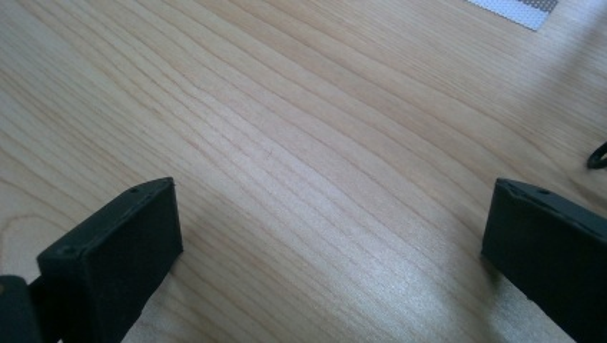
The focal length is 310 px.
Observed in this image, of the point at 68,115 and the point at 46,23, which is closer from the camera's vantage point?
the point at 68,115

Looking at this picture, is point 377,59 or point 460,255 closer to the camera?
point 460,255

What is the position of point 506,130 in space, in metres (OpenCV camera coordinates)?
(0.077, -0.016, 0.116)

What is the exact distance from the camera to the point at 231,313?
9.0cm

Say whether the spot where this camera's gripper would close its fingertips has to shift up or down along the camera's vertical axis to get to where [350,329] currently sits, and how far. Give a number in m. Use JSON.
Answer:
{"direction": "down", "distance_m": 0.037}

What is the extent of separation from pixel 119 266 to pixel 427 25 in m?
0.150

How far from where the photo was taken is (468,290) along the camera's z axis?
0.092m

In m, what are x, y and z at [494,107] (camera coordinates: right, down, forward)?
(0.075, -0.025, 0.121)

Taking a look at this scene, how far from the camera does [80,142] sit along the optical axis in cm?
11.4

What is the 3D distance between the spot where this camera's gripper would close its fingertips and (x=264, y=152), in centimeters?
2.8

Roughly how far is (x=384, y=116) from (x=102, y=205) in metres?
0.105

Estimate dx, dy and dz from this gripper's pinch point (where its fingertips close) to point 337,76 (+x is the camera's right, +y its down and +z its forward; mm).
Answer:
(5, -48, 16)

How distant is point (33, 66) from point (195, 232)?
10.5 cm

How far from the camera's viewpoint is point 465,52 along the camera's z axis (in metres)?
0.134

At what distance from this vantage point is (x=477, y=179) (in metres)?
0.108

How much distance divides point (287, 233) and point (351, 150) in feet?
0.124

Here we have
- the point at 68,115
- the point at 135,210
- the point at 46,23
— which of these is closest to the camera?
the point at 135,210

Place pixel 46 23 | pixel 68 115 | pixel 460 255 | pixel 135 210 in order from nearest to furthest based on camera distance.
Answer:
pixel 135 210, pixel 460 255, pixel 68 115, pixel 46 23

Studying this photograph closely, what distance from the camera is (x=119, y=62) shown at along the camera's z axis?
13.1 centimetres

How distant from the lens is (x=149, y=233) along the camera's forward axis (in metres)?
0.070

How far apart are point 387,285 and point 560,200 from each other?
0.049 meters

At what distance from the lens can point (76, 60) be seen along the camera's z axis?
131 millimetres

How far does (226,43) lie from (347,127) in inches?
2.62

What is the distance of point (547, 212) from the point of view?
0.066m

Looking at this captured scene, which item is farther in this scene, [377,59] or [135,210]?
[377,59]

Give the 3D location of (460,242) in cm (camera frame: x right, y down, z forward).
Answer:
(5.0, 2.2, 9.9)

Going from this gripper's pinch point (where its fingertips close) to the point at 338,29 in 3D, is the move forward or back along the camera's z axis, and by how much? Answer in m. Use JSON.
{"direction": "forward", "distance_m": 0.027}
